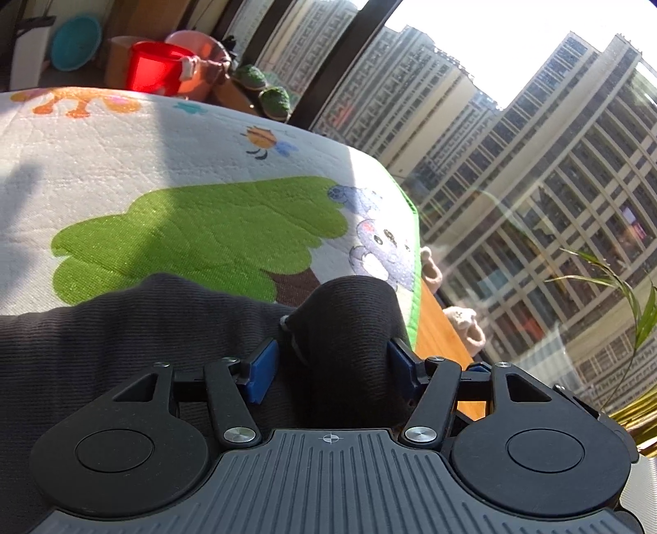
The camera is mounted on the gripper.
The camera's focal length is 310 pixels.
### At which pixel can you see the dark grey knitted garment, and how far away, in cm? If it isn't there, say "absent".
(136, 325), 11.5 centimetres

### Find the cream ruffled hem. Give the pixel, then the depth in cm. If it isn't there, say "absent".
absent

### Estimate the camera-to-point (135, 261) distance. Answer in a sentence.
From where the picture was taken, point (135, 261) is about 16.2 centimetres away.

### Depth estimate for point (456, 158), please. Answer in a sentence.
In this image, the depth of point (456, 158) is roughly 87.2 centimetres.

